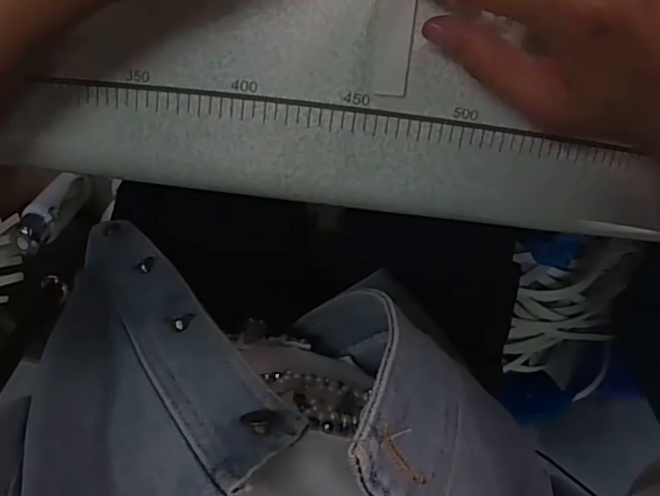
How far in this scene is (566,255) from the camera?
29.89 inches

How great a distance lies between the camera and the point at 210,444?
0.237m

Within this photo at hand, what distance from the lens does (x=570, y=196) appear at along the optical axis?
272mm

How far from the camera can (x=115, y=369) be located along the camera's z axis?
29.2 centimetres

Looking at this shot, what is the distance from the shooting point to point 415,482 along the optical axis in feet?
0.596

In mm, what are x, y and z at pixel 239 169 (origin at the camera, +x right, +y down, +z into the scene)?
(-43, -36, 271)

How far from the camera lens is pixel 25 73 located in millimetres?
235

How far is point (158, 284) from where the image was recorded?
0.362 m

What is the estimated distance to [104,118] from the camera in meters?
0.258

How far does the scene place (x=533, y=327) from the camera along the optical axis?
2.815 feet
